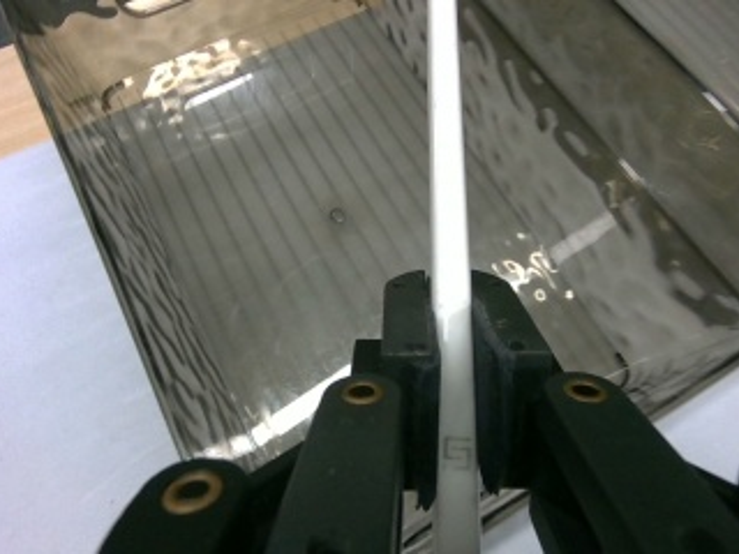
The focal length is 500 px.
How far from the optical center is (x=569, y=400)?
0.220 ft

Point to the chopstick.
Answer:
[444,162]

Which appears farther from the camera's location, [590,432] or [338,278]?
[338,278]

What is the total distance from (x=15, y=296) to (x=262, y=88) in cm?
14.8

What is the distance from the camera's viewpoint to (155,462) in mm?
198

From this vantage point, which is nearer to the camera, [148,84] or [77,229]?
[77,229]

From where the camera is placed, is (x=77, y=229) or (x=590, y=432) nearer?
(x=590, y=432)

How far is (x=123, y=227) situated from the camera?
0.180 m

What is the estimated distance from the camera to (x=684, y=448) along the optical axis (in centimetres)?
19.1

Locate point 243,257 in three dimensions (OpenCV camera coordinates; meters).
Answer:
(-0.055, -0.009, 0.227)

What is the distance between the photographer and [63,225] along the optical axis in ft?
0.781

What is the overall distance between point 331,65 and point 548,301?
0.540 feet

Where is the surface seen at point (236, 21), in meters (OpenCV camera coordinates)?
(-0.070, -0.136, 0.270)

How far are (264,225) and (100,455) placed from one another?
114 millimetres

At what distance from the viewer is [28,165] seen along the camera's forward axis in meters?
0.251

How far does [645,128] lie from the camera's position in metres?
0.191

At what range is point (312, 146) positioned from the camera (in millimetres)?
247

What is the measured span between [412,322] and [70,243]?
0.205 metres
